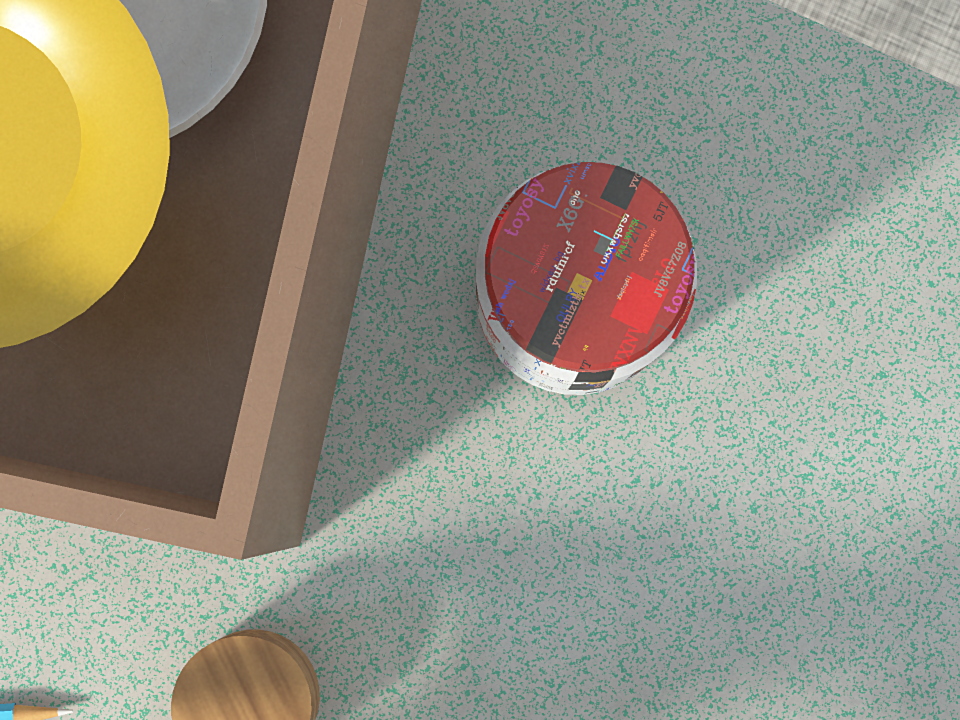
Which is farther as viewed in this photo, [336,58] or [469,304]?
[469,304]

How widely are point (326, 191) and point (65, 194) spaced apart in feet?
0.345

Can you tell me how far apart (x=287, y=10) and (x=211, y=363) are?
0.153 meters

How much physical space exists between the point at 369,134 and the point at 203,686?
0.734 ft

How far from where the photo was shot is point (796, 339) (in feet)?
2.259

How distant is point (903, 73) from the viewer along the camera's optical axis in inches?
27.51

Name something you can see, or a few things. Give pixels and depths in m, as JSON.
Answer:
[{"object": "jar", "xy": [584, 277], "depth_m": 0.596}]

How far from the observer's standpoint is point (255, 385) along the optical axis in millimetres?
516

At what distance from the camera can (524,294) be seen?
595mm

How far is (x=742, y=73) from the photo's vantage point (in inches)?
27.50

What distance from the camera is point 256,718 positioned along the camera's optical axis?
641 mm

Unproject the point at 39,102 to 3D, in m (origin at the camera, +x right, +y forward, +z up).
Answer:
(-0.152, 0.569, 0.089)

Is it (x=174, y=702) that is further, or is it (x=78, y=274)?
(x=174, y=702)

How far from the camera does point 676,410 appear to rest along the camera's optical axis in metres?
0.686

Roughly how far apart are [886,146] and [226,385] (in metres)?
0.296

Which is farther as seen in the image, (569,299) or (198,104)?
(198,104)

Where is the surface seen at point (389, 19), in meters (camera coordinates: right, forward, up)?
(-0.033, 0.598, 0.124)

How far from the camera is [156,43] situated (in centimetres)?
69.2
